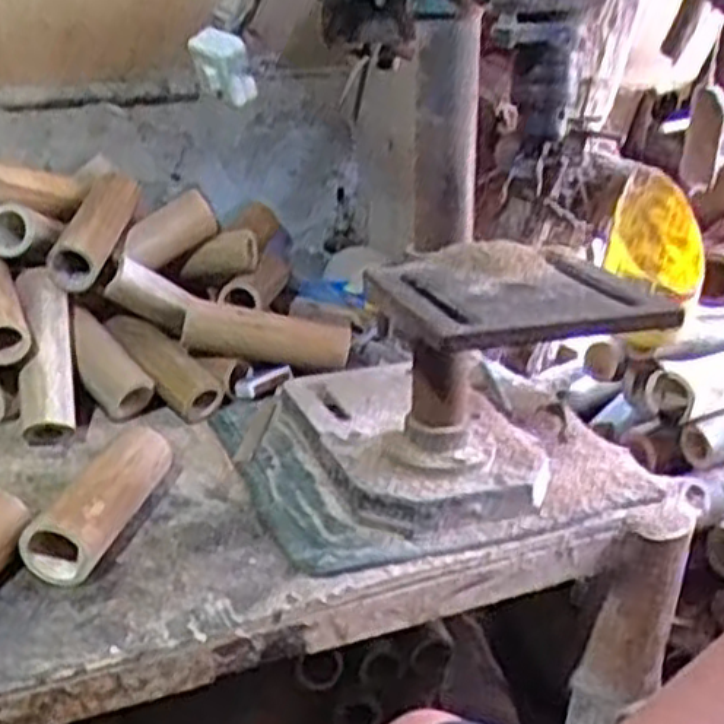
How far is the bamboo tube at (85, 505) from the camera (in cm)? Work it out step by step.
Opposite edges: (167, 438), (33, 575)
Physical size ≈ 16.0 cm
Size in the image = √((167 - 33)² + (575 - 438)²) = 192 px
Focal length ≈ 990 px
Depth = focal length · physical size / size in the image = 990 · 16.0 / 192 = 82.5 cm
